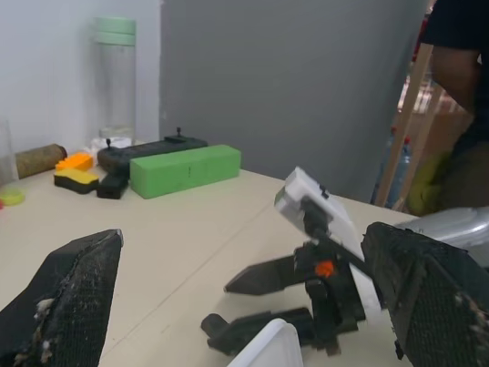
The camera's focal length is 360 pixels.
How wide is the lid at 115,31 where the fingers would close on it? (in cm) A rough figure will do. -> The lid at 115,31 measures 5 cm across.
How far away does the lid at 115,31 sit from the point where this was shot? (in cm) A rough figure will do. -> The lid at 115,31 appears at a camera distance of 65 cm.
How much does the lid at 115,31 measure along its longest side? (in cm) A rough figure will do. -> From one end to the other, the lid at 115,31 is roughly 7 cm.
